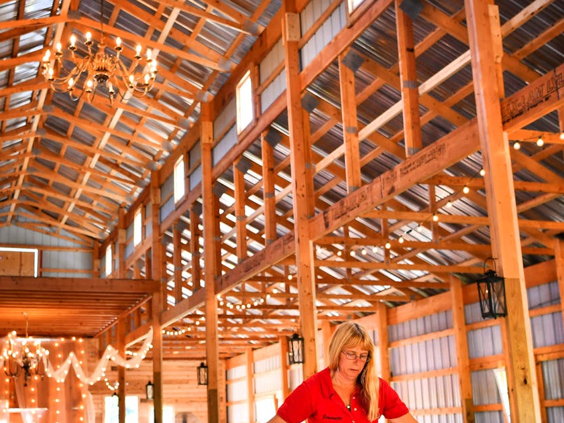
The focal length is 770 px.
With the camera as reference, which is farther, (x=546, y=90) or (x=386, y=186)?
(x=386, y=186)

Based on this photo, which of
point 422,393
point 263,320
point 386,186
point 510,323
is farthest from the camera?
point 263,320

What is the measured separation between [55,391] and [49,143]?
791cm

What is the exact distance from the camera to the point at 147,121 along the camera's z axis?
17920mm

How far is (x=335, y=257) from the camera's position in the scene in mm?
17196

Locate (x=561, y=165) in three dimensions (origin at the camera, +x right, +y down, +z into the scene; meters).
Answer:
(4.10, -0.67, 11.78)

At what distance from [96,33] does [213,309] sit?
611 centimetres

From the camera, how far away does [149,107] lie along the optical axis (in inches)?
676

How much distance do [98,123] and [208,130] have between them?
14.1ft

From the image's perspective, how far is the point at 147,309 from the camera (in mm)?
20073

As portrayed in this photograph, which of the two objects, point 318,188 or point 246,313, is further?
point 246,313

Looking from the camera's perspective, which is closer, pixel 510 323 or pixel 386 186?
pixel 510 323

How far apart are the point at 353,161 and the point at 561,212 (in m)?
4.70

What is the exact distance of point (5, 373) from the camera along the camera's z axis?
2256 centimetres

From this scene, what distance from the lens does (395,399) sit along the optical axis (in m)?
3.62

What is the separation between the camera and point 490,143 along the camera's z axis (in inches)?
275

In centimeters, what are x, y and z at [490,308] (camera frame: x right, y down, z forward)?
(182, 85, 689)

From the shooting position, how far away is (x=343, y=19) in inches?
425

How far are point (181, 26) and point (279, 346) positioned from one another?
1198cm

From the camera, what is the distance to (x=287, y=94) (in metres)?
11.9

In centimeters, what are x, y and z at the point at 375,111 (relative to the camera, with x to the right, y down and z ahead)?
(144, -155, 1226)

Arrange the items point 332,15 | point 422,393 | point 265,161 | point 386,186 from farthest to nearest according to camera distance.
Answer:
point 422,393
point 265,161
point 332,15
point 386,186

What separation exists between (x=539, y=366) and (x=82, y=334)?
14596mm
